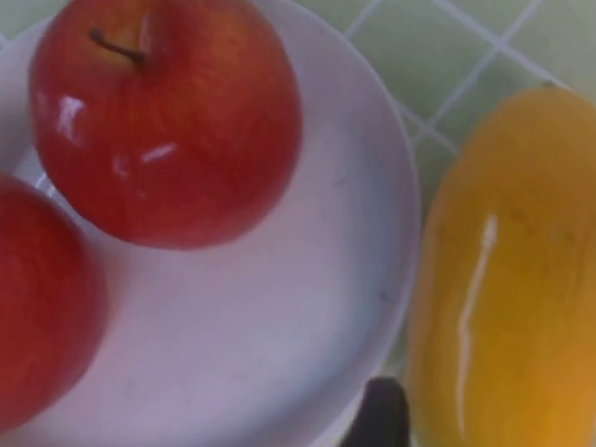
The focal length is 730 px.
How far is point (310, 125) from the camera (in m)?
0.276
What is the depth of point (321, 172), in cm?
27.5
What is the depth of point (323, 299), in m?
0.263
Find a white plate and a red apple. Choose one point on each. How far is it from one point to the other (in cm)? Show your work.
White plate: at (240, 344), depth ≈ 26.5 cm
Red apple: at (166, 107), depth ≈ 20.8 cm
Offset across the image ≈ 7.2 cm
Depth offset = 26.5 − 20.8 = 5.7 cm
Straight-line distance = √(offset across the image² + depth offset²) = √(7.2² + 5.7²) = 9.2 cm
